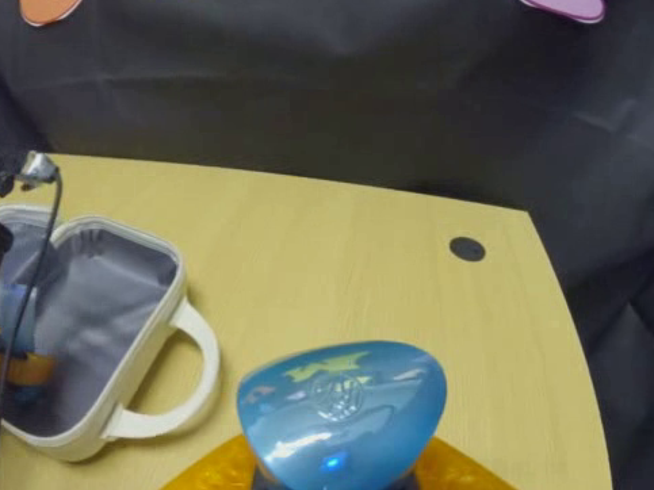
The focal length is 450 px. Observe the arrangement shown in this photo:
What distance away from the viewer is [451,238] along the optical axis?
64.5 centimetres

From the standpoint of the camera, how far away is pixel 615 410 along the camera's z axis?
836 millimetres

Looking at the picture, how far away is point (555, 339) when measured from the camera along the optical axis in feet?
1.599

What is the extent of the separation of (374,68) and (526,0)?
0.270 m

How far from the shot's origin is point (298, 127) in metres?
0.710

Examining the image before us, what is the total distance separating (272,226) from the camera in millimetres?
637

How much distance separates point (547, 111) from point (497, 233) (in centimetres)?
24.4

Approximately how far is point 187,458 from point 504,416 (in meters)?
0.311

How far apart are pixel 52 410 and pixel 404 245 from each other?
50.1 cm

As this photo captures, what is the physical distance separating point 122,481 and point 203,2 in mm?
733

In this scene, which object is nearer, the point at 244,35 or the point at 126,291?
the point at 126,291

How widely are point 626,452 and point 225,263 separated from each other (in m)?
1.013

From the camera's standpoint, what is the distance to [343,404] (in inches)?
3.64

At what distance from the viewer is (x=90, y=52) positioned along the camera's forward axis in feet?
2.169

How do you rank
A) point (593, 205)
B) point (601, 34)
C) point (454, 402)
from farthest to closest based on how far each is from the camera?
point (593, 205), point (601, 34), point (454, 402)

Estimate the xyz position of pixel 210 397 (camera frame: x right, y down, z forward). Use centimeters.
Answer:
(-10.3, 15.1, 36.1)

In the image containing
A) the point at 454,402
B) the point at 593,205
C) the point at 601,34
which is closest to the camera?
the point at 454,402

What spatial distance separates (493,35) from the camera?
0.568 metres

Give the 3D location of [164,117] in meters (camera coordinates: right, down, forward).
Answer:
(-0.288, -0.264, 0.730)

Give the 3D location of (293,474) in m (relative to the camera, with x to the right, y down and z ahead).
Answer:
(-0.007, 0.055, 0.082)

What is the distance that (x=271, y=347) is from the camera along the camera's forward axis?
45.1cm

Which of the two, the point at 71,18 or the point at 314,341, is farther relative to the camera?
the point at 71,18
